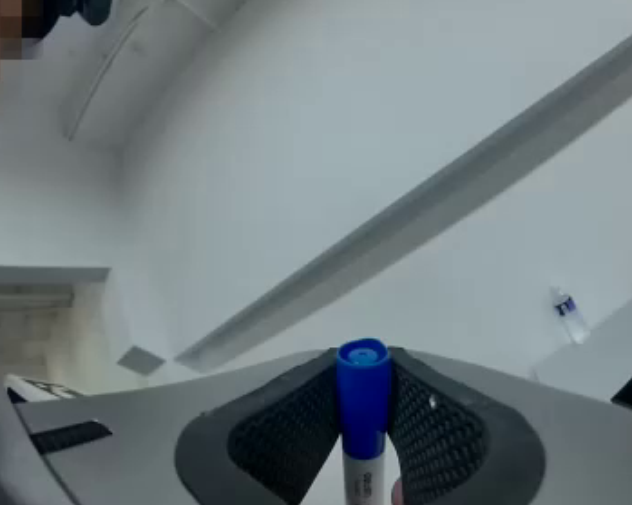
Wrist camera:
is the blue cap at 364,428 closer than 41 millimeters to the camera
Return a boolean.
False
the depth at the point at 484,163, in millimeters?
~748 millimeters.
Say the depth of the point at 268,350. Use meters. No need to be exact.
~1.25 meters.
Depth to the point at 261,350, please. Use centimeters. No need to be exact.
~127 centimeters.
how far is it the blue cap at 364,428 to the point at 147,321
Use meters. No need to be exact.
~1.61 meters.
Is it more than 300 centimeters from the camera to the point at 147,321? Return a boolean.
False
